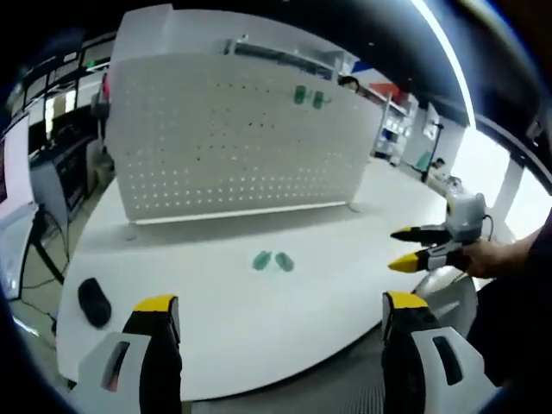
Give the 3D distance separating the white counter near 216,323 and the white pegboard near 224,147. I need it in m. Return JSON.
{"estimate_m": 0.33}
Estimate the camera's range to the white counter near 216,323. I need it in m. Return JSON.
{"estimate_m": 0.23}
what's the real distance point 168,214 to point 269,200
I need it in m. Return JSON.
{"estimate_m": 0.26}
